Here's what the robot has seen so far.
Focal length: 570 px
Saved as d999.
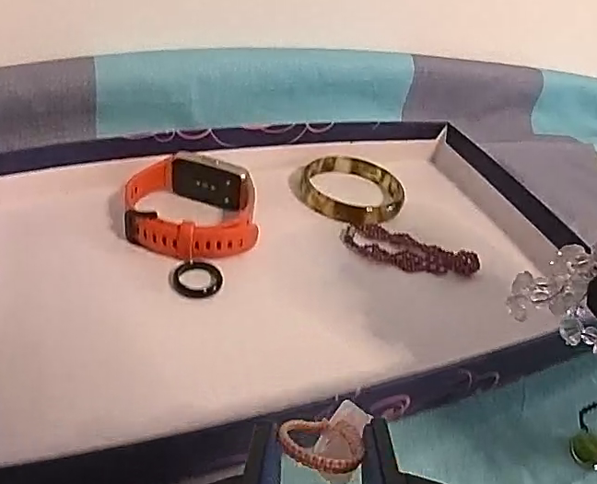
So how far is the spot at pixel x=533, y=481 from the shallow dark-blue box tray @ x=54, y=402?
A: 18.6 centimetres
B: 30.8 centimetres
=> A
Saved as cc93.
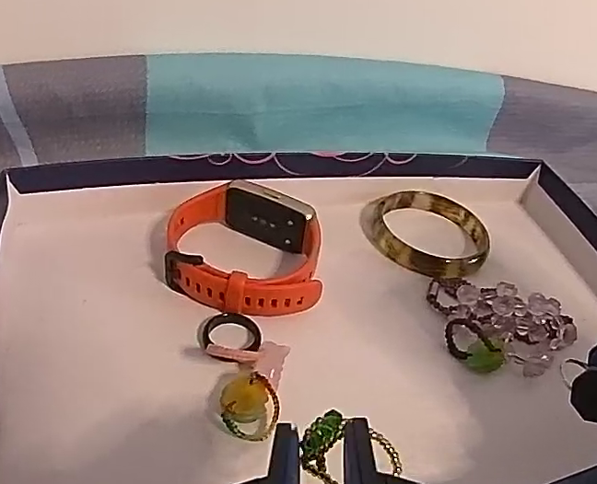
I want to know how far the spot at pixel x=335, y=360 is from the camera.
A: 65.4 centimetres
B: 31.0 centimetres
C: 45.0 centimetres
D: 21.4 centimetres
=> D
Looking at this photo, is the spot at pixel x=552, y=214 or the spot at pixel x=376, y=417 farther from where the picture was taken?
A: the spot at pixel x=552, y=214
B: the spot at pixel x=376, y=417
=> A
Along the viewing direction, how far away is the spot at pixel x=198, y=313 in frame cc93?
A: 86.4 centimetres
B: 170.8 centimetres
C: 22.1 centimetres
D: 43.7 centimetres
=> C
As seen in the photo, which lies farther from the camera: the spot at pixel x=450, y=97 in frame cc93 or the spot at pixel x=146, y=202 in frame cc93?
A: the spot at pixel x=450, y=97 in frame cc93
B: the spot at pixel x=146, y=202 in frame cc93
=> A
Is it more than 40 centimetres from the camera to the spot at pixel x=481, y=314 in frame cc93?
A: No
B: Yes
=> A
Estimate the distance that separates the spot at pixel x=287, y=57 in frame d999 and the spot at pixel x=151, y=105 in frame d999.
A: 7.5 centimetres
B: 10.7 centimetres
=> B
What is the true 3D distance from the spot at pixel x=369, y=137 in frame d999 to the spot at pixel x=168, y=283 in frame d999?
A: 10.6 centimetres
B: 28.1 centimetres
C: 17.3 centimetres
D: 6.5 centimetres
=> C
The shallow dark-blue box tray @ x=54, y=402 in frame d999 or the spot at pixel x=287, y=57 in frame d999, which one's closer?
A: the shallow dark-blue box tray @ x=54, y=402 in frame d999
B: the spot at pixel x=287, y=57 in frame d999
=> A
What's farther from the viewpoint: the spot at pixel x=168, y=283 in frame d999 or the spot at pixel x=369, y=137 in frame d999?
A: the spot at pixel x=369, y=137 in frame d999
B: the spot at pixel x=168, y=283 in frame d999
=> A
